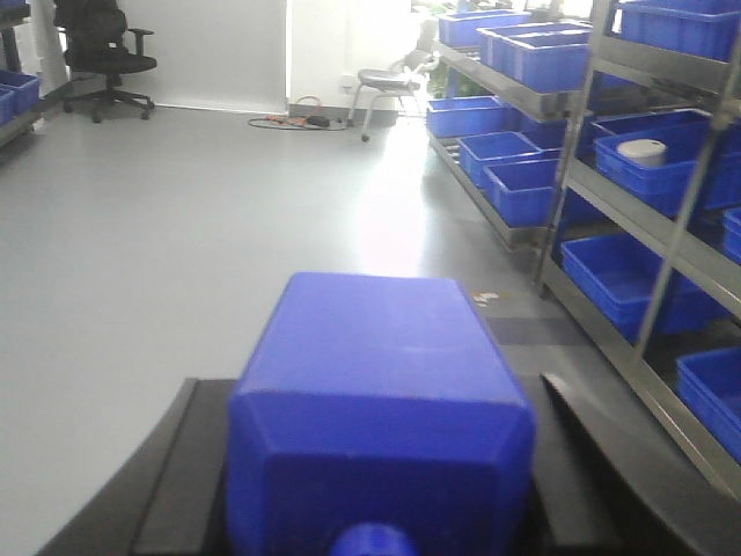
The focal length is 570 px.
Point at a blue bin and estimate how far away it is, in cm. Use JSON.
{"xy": [614, 269], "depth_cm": 206.7}
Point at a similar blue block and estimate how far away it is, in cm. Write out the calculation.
Position in the image: (382, 416)
Opposite edges: (229, 414), (533, 414)
Apparent size = 533 − 229 = 304 px
Physical size ≈ 3.8 cm
Depth = focal length × physical size / apparent size = 570 × 3.8 / 304 = 7.1 cm
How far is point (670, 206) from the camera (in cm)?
161.5
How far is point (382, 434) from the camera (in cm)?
6.9
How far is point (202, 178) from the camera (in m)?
3.206
